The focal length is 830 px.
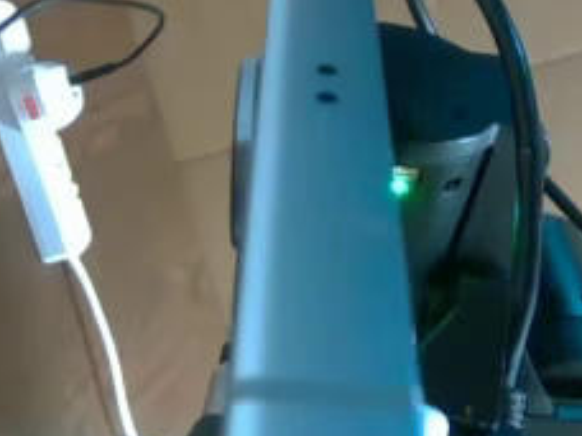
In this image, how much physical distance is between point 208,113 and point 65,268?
40.2cm

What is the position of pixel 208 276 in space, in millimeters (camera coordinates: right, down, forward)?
(-109, 76, 1092)

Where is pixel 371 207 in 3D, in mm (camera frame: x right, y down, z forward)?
(9, -1, 89)

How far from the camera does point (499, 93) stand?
0.739 feet

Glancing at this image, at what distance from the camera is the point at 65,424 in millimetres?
623

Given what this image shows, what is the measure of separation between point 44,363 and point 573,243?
43.8 cm

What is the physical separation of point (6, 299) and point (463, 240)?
440 millimetres

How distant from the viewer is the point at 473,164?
21.0 centimetres

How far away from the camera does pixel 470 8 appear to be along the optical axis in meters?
0.969

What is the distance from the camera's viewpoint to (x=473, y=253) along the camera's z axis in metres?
0.226

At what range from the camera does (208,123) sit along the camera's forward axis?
1.043 meters

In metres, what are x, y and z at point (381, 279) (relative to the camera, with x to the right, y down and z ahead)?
(0.009, 0.006, 0.082)

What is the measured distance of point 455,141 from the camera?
20.3 cm

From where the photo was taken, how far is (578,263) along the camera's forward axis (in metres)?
0.285

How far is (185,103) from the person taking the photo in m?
1.041

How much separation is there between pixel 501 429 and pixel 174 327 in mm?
778

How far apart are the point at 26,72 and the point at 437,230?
0.468 metres
